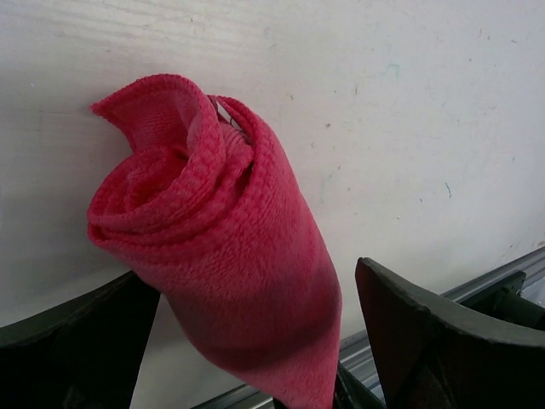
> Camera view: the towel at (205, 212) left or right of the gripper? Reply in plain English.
Left for the towel.
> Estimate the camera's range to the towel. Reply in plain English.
Approximately 8.4 cm.
